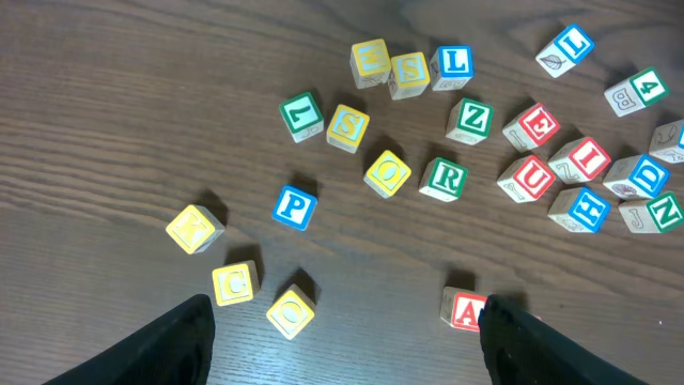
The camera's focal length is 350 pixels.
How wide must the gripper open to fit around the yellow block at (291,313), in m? Just about 0.034 metres.
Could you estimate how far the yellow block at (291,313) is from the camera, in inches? Roughly 11.2 inches.
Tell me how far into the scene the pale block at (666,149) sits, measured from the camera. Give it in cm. About 32.6 centimetres.
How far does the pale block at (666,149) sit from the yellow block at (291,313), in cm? Best guess: 37.8 centimetres.
